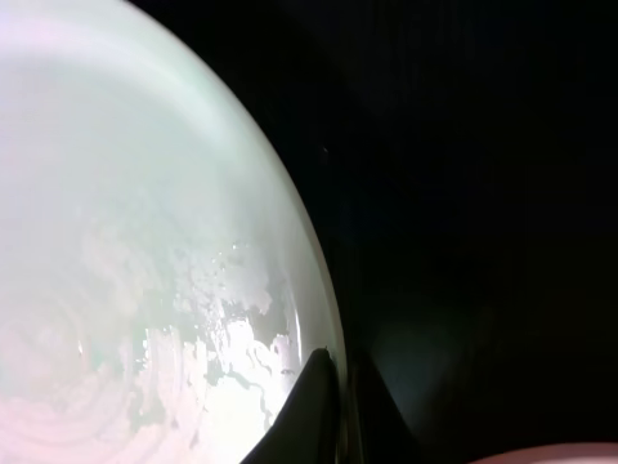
Give the depth of the plate at (95, 232) relative to the camera.
12 centimetres.
What's the distance between the plate at (95, 232) and the point at (13, 133)?
4 centimetres.
What's the depth to the point at (206, 223)?
11 centimetres.
